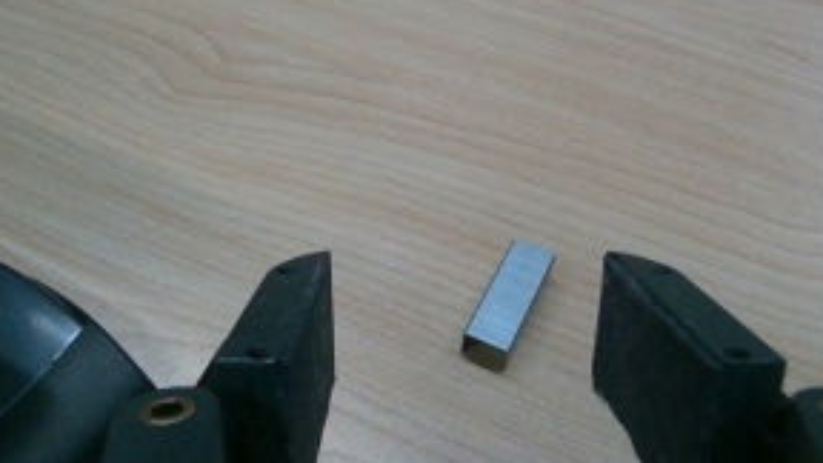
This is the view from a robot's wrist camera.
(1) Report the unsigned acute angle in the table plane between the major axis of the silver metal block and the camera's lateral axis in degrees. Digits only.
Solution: 64
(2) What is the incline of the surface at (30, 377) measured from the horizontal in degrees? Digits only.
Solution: 5
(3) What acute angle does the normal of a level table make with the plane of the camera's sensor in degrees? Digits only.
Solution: 50
